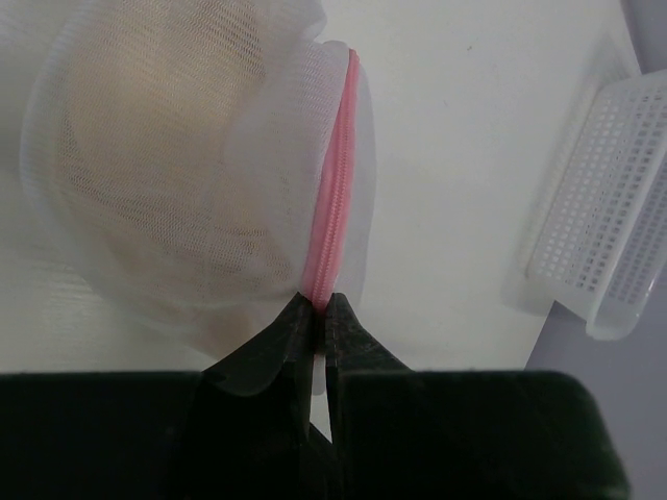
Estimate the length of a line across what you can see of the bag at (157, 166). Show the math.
Physical size ≈ 21.4 cm
Opposite edges: (21, 166), (374, 166)
Apparent size = 374 - 21 = 353 px
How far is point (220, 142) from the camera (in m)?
0.222
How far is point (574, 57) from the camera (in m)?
0.460
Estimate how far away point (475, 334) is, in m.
0.522
